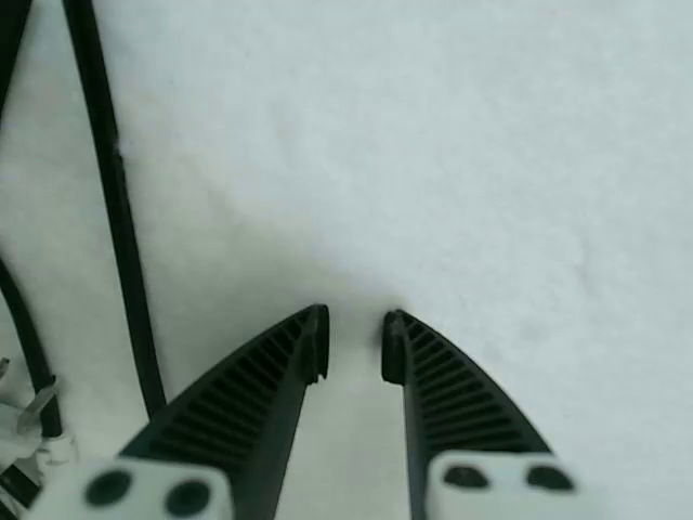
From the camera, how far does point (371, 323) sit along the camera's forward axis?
0.14 m

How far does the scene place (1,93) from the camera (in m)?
0.12
